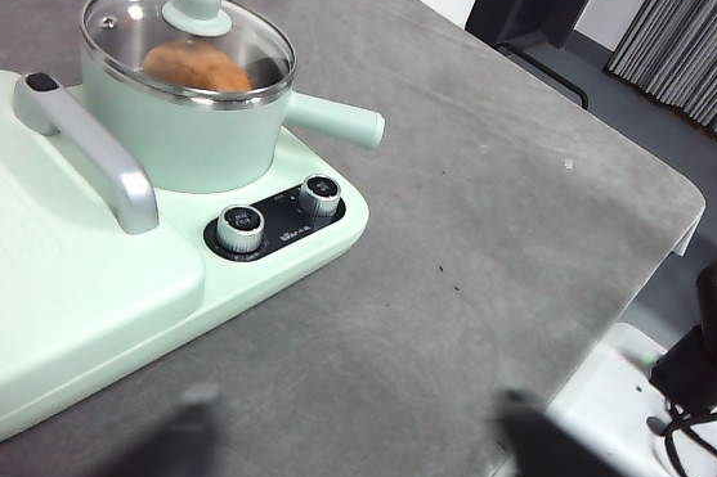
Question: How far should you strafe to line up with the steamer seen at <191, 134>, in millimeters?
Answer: left by 121 mm

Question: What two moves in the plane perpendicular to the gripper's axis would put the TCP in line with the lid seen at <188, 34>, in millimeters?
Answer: left by 125 mm, then up by 82 mm

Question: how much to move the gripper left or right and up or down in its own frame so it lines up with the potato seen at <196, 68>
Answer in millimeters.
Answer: left by 121 mm, then up by 59 mm

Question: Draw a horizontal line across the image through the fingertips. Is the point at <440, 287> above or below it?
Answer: above

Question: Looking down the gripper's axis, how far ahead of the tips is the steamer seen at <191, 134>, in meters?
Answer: 0.319 m

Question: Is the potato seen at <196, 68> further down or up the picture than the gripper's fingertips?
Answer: up

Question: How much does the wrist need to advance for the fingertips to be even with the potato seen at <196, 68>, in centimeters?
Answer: 34.8 cm

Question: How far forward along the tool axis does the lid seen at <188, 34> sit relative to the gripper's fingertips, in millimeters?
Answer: 351 mm

